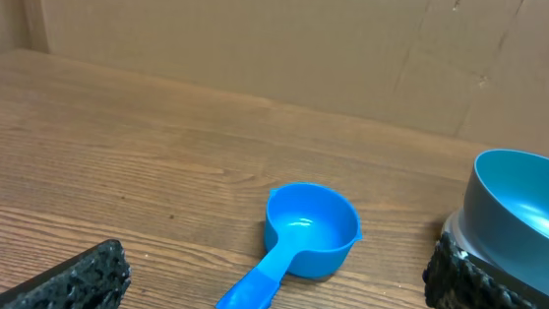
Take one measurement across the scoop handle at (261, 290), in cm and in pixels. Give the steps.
True size ≈ 2.3 cm
Edge pixels: (246, 275), (271, 299)
Apparent size = √((271 − 246)² + (299 − 275)²) = 35 px
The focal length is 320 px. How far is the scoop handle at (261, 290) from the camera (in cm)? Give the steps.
Depth = focal length × true size ÷ apparent size = 320 × 2.3 ÷ 35 = 21.0 cm
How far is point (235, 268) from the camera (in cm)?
28.2
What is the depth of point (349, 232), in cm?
29.5
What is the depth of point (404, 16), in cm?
53.5
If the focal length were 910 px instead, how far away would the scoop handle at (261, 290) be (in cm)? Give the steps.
Depth = focal length × true size ÷ apparent size = 910 × 2.3 ÷ 35 = 59.8 cm
